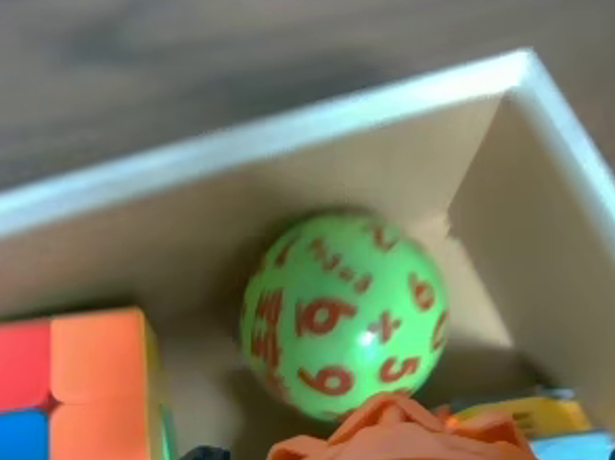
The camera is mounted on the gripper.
is the box near (x=452, y=149) left or right of the green ball in this picture?
=> right
To reach the box near (x=452, y=149), which way would the multicoloured cube near (x=57, y=425) need to slide across the image, right or left?
=> right
Up or down in the image: which way must the green ball move to reach the box near (x=452, y=149)?
=> up
Quick one: the green ball narrower than 3 cm? Reply YES or NO.
=> NO
Is the multicoloured cube near (x=57, y=425) down or up from the green ball, going by the image?
=> down
